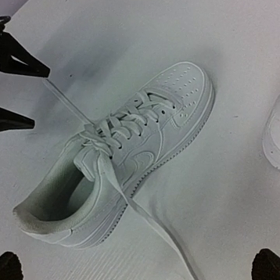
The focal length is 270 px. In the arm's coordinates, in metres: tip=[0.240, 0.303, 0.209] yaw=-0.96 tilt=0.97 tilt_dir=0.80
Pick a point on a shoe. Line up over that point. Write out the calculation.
Shoe: pixel (127, 148)
Going straight down, the gripper lands at: (190, 263)
Gap right in the picture: about -0.044 m
Gap up in the picture: about 0.106 m
Picture right, in the arm's axes = (cos(yaw), sin(yaw)) = (cos(-0.96), sin(-0.96)) = (0.574, -0.819)
Picture up, in the arm's axes = (-sin(yaw), cos(yaw)) = (0.819, 0.574)
Move = gap right * picture right + gap up * picture up = -0.044 * (0.574, -0.819) + 0.106 * (0.819, 0.574) = (0.062, 0.097) m
New position = tip + move = (0.240, 0.303) + (0.062, 0.097) = (0.302, 0.400) m
Length of the move = sqrt(0.062^2 + 0.097^2) = 0.115 m
Lined up before moving (within 0.02 m)? 0.115 >= 0.02, so no
